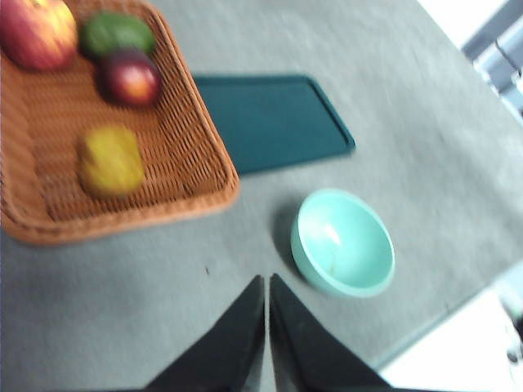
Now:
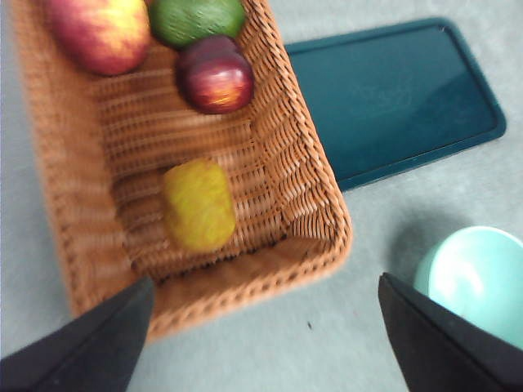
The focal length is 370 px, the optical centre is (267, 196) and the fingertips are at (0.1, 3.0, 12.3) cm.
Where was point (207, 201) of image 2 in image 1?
[120, 149]
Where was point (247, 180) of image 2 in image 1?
[154, 156]
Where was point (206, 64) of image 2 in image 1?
[122, 62]
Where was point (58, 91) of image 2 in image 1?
out of view
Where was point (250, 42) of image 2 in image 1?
[158, 57]
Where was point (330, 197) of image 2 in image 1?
[222, 159]
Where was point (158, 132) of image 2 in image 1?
[78, 114]
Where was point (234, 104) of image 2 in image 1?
[144, 95]
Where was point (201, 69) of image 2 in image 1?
[118, 66]
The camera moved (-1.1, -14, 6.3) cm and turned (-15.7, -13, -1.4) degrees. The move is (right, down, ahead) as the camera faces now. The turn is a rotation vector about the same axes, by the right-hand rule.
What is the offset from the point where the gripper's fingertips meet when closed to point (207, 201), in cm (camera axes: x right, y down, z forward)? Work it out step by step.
Match in image 1: (120, 149)
Lens distortion: small
With the camera's turn undone = (120, 149) rotated by (15.7, 13, 1.4) degrees = (206, 43)
Shift in y = 43 − 201 = -158 px
Pixels from centre = 43 − 196 = -153 px
Depth = (focal length × move down − pixels from centre × move ahead) ÷ shift = (370 × (-14) − (-153) × 6.3) ÷ (-158) = (-5180 − (-963.9)) ÷ (-158) = -4216.1 ÷ (-158) = 26.7 cm
Right of the camera = (x − centre x) × depth ÷ focal length = (207 − 267) × 26.7 ÷ 370 = -4.3 cm
Down from the camera = (y − centre y) × depth ÷ focal length = (201 − 196) × 26.7 ÷ 370 = 0.4 cm
From the fingertips = (right, down, depth) − fingertips = (-4.3, 0.4, 26.7) − (0.1, 3.0, 12.3) = (-4.4, -2.6, 14.4) cm
If I closed now, would that point be between the fingertips? no
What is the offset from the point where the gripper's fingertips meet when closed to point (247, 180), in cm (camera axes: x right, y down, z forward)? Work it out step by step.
Match in image 1: (154, 156)
Lens distortion: small
With the camera's turn undone = (154, 156) rotated by (15.7, 13, 1.4) degrees = (239, 49)
Shift in y = 49 − 180 = -131 px
Pixels from centre = 49 − 196 = -147 px
Depth = (focal length × move down − pixels from centre × move ahead) ÷ shift = (370 × (-14) − (-147) × 6.3) ÷ (-131) = (-5180 − (-926.1)) ÷ (-131) = -4253.9 ÷ (-131) = 32.5 cm
Right of the camera = (x − centre x) × depth ÷ focal length = (247 − 267) × 32.5 ÷ 370 = -1.8 cm
Down from the camera = (y − centre y) × depth ÷ focal length = (180 − 196) × 32.5 ÷ 370 = -1.4 cm
From the fingertips = (right, down, depth) − fingertips = (-1.8, -1.4, 32.5) − (0.1, 3.0, 12.3) = (-1.9, -4.4, 20.2) cm
If I closed now, would that point be between the fingertips? no
